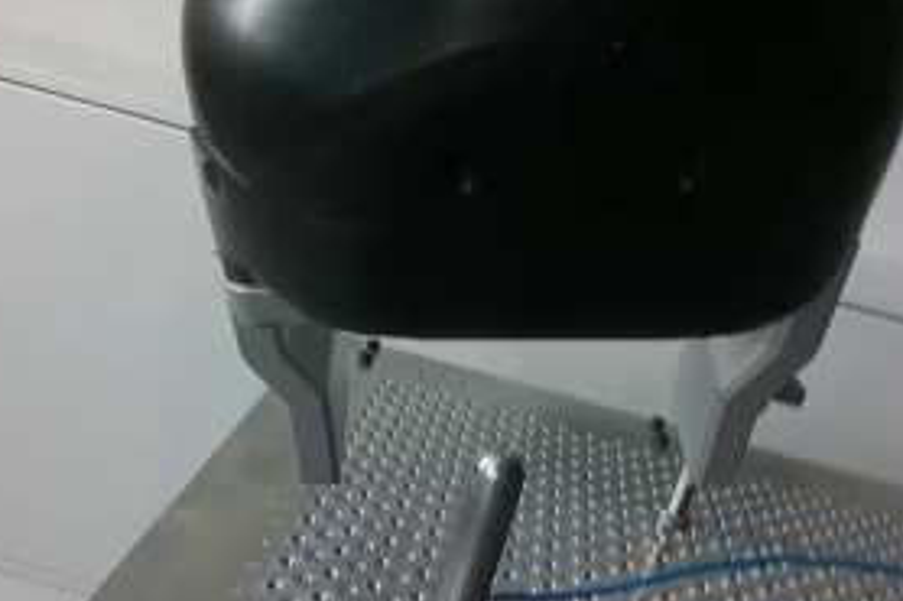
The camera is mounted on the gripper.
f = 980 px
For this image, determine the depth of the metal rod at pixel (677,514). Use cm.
Looks like 57.2 centimetres.
